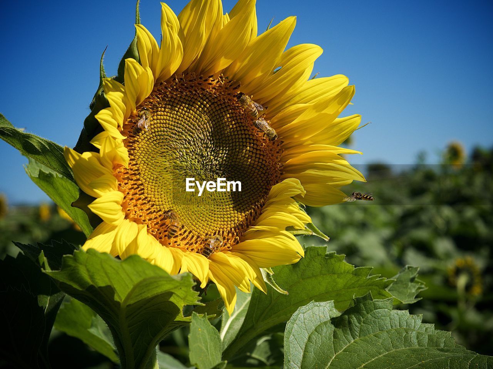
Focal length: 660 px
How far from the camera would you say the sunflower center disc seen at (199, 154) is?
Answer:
The depth is 13.1 in.
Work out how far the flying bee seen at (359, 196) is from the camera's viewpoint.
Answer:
Roughly 13.7 in from the viewpoint.
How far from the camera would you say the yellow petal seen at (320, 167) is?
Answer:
I'd say 12.8 in.
